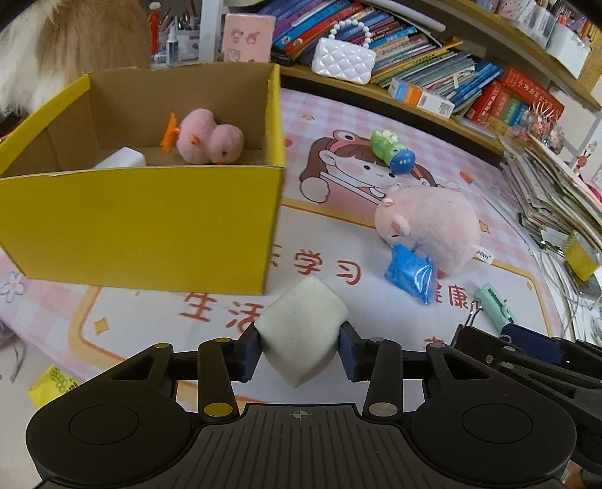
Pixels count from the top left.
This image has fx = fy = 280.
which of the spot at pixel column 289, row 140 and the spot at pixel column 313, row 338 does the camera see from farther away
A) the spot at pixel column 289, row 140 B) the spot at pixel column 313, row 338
A)
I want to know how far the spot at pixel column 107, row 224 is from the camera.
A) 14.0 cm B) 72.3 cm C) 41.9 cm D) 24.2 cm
A)
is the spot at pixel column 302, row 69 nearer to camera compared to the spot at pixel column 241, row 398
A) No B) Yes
A)
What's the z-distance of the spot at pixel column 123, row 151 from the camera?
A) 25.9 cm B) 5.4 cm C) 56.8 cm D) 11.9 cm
A)
